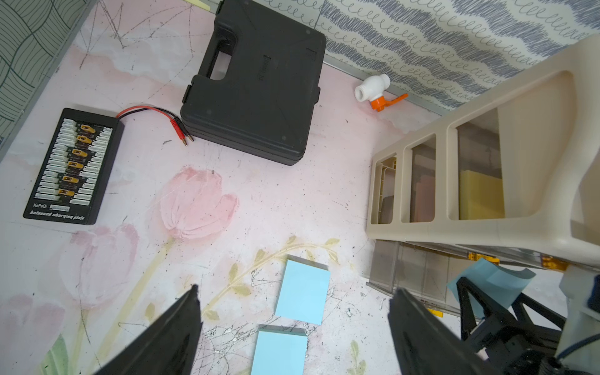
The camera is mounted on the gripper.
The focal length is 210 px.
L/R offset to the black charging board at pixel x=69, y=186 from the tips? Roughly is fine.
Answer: For the black charging board at pixel x=69, y=186: 296 mm to the left.
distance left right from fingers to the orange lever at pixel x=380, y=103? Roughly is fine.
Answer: Looks like 176 mm to the right.
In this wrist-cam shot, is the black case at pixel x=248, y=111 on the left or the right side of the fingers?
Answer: Confirmed: left.
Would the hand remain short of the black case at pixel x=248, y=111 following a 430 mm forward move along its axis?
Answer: No.
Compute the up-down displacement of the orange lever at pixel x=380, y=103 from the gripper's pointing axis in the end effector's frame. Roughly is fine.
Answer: Nudge it 27 mm up.
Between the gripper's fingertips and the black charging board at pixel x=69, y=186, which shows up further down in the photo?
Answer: In the photo, the gripper's fingertips appear further down.
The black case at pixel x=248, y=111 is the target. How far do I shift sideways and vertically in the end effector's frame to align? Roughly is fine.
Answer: Aligning the claw with the black case at pixel x=248, y=111 in the end effector's frame takes 69 mm to the left and 35 mm up.
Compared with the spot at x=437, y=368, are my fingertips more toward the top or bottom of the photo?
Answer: The fingertips are closer to the top edge than the spot at x=437, y=368.
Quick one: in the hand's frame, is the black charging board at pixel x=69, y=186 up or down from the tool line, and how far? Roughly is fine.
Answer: For the arm to point straight at the black charging board at pixel x=69, y=186, its up/down shift in the end effector's frame is 41 mm down.
